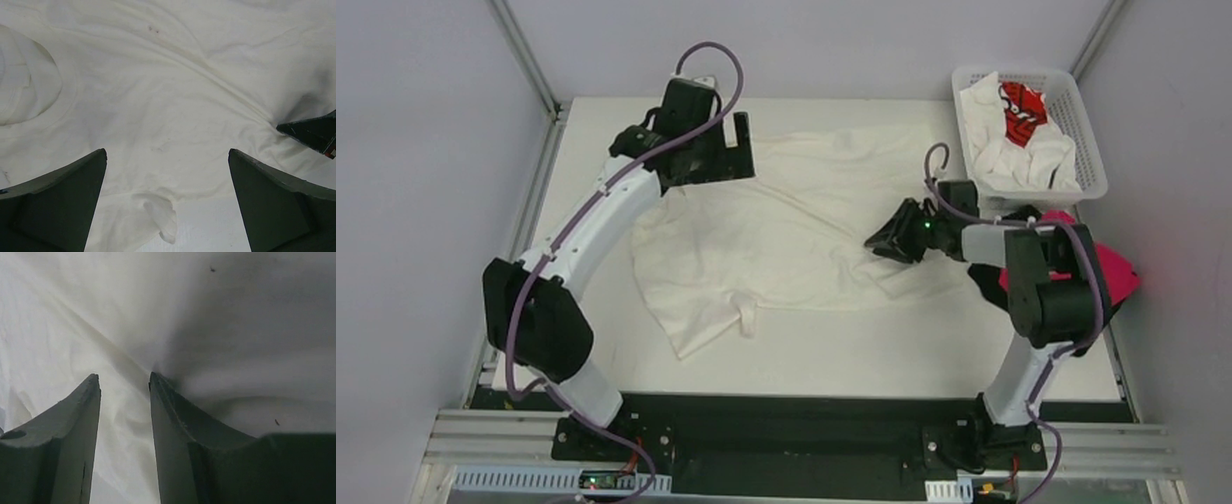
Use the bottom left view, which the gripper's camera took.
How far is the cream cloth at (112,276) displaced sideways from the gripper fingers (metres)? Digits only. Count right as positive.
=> -0.006
